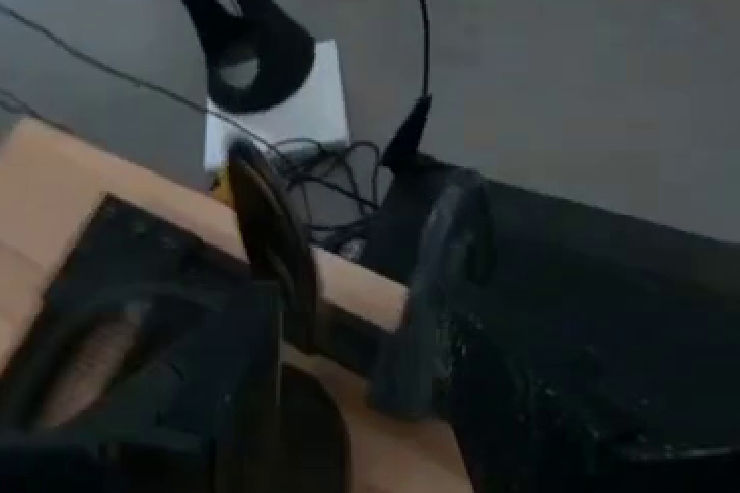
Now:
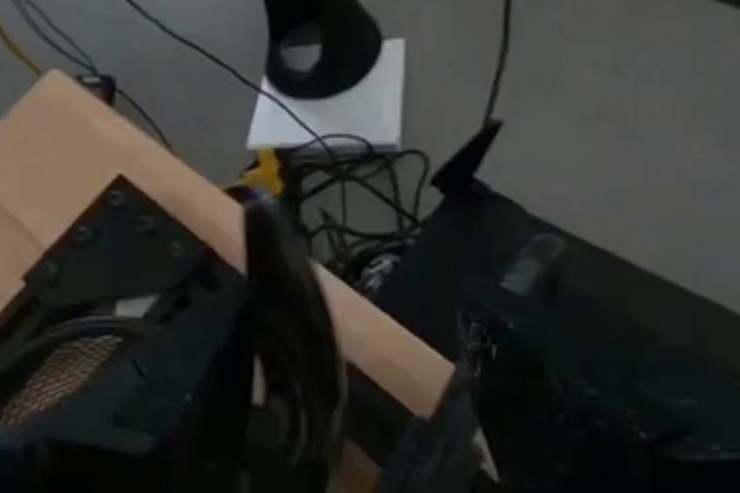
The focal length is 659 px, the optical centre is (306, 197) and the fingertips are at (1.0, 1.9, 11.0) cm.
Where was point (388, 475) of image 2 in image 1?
[374, 386]
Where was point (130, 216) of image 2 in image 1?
[122, 224]
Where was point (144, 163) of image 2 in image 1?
[127, 181]
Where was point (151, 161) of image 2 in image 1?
[133, 179]
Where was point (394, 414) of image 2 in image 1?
[368, 334]
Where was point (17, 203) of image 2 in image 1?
[16, 238]
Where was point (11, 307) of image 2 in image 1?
[32, 323]
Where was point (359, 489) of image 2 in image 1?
[353, 404]
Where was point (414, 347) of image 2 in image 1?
[376, 282]
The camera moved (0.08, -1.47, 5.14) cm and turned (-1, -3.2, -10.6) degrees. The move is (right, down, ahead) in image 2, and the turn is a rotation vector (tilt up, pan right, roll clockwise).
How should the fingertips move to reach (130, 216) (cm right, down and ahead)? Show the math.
Same point in image 1: (122, 224)
Lens distortion: small
Corrected for the turn = (122, 224) rotated by (1, 3.2, 10.6) degrees = (160, 182)
Parallax in y = 182 - 216 = -34 px
Pixels from centre = 182 - 197 = -15 px
Depth = (focal length * move down - pixels from centre * move ahead) / parallax = (659 * (-1.47) - (-15) * 5.14) / (-34) = (-968.73 - (-77.1)) / (-34) = -891.63 / (-34) = 26.2 cm
Right of the camera = (x - centre x) * depth / focal length = (130 - 306) * 26.2 / 659 = -7.0 cm
Down from the camera = (y - centre y) * depth / focal length = (216 - 197) * 26.2 / 659 = 0.8 cm
Offset = (right, down, depth) - fingertips = (-7.0, 0.8, 26.2) - (1.0, 1.9, 11.0) = (-8.0, -1.1, 15.2) cm
Between the fingers? no
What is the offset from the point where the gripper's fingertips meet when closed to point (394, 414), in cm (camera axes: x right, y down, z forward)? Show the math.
Same point in image 1: (368, 334)
Lens distortion: small
Corrected for the turn = (368, 334) rotated by (1, 3.2, 10.6) degrees = (380, 335)
Parallax in y = 335 - 414 = -79 px
Pixels from centre = 335 - 197 = 138 px
Depth = (focal length * move down - pixels from centre * move ahead) / parallax = (659 * (-1.47) - 138 * 5.14) / (-79) = (-968.73 - 709.32) / (-79) = -1678.05 / (-79) = 21.2 cm
Right of the camera = (x - centre x) * depth / focal length = (394 - 306) * 21.2 / 659 = 2.8 cm
Down from the camera = (y - centre y) * depth / focal length = (414 - 197) * 21.2 / 659 = 7.0 cm
Offset = (right, down, depth) - fingertips = (2.8, 7.0, 21.2) - (1.0, 1.9, 11.0) = (1.8, 5.1, 10.2) cm
Between the fingers? no
